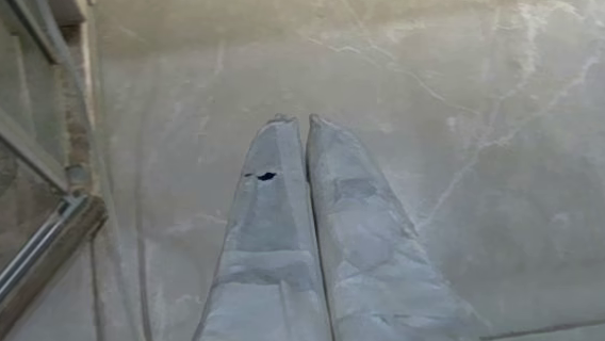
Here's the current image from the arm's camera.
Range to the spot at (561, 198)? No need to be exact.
About 67 centimetres.

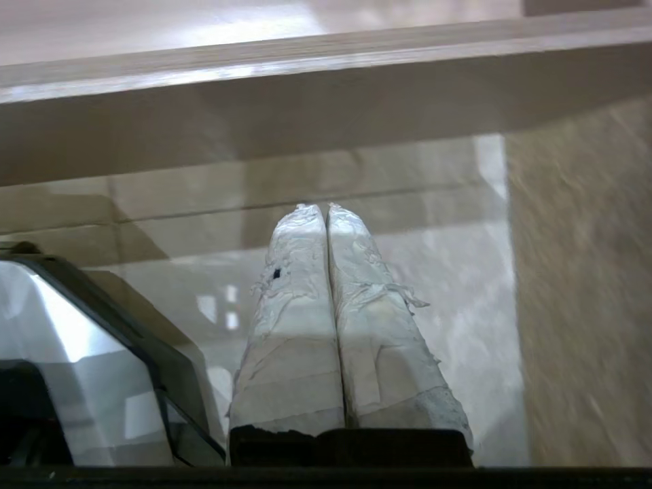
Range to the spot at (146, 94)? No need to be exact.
About 18 centimetres.

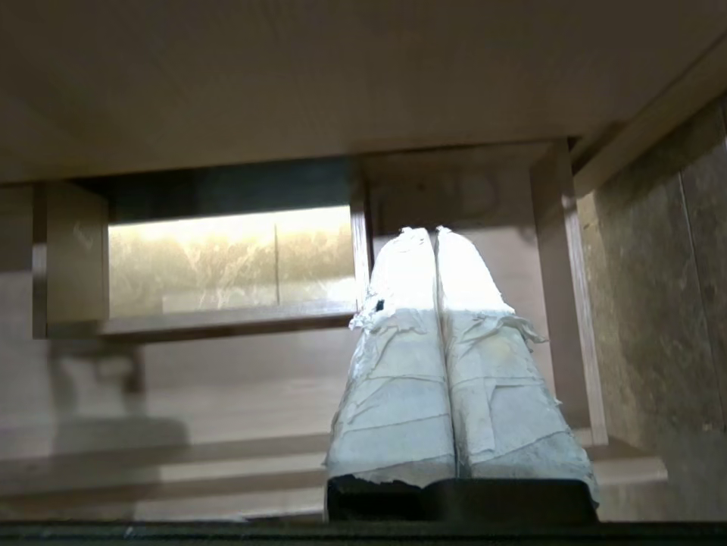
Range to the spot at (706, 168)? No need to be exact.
About 51 centimetres.

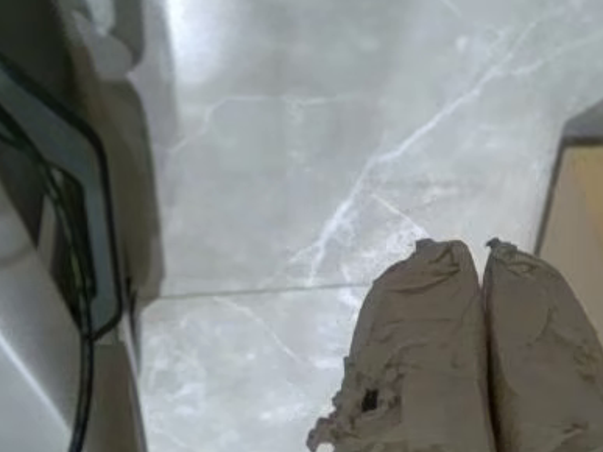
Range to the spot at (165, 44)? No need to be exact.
About 75 centimetres.

